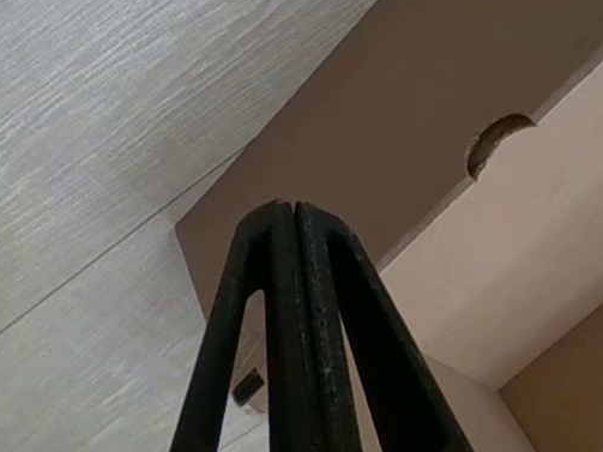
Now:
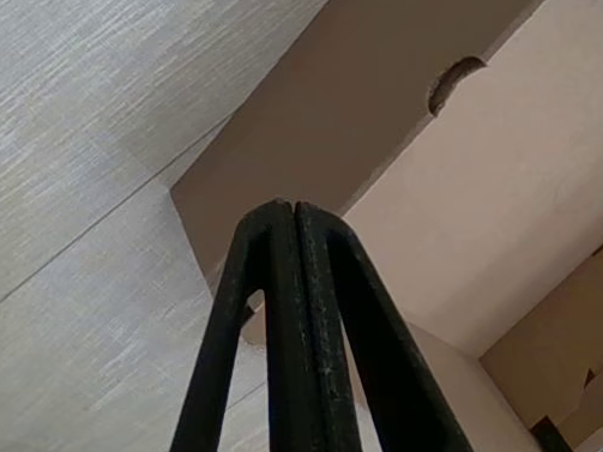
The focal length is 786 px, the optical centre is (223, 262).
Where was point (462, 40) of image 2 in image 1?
[509, 94]
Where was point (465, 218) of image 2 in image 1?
[492, 252]
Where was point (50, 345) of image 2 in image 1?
[45, 382]
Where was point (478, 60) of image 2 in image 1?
[527, 119]
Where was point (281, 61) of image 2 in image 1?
[299, 91]
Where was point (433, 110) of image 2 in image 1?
[472, 172]
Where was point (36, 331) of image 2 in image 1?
[30, 368]
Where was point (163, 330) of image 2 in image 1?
[165, 365]
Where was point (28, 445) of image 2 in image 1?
out of view
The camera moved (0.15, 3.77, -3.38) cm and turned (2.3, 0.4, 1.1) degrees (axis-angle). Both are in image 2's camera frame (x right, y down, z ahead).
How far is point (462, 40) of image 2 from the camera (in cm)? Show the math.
Same point in image 1: (509, 94)
Lens distortion: small
With the camera's turn undone = (509, 94) rotated by (-2.3, -0.4, -1.1) degrees = (498, 122)
Disparity in y = 122 - 40 = 82 px
Pixels from centre = 122 - 262 = -140 px
Depth = (focal length * move down - pixels from centre * move ahead) / disparity = (786 * 3.77 - (-140) * (-3.38)) / 82 = (2963.22 - 473.2) / 82 = 2490.02 / 82 = 30.4 cm
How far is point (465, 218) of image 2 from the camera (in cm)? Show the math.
Same point in image 1: (492, 252)
Lens distortion: small
With the camera's turn undone = (492, 252) rotated by (-2.3, -0.4, -1.1) degrees = (486, 278)
Disparity in y = 278 - 218 = 60 px
Pixels from centre = 278 - 262 = 16 px
Depth = (focal length * move down - pixels from centre * move ahead) / disparity = (786 * 3.77 - 16 * (-3.38)) / 60 = (2963.22 - (-54.08)) / 60 = 3017.3 / 60 = 50.3 cm
